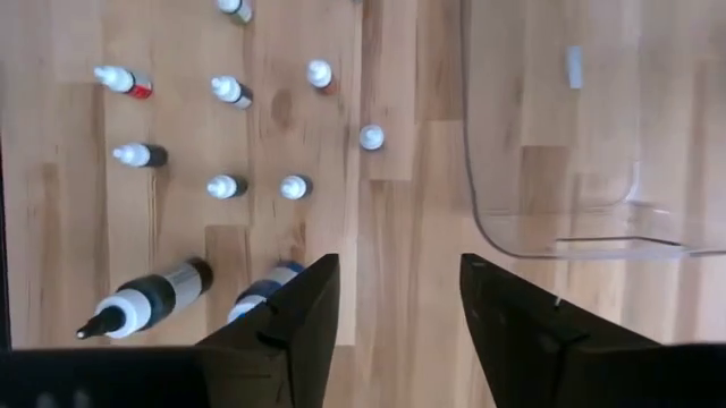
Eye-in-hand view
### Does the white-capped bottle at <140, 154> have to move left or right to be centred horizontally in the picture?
right

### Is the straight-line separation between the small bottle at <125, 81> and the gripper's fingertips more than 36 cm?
no

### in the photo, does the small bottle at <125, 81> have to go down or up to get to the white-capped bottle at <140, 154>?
down

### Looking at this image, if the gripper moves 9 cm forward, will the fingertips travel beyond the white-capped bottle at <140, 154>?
no

